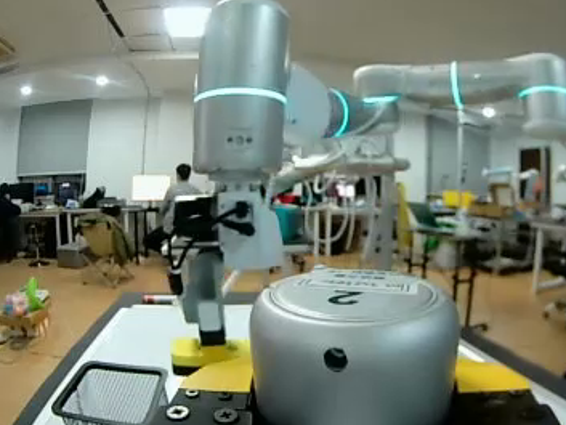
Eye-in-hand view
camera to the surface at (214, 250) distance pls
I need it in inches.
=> Around 13 in.
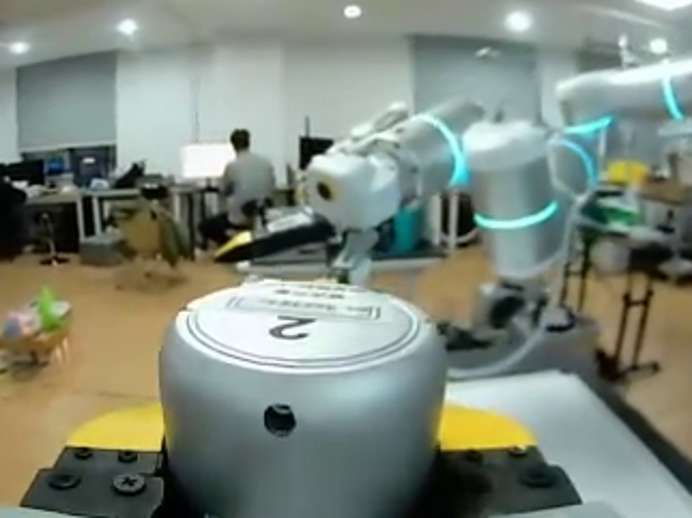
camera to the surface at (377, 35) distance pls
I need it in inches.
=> Around 178 in.
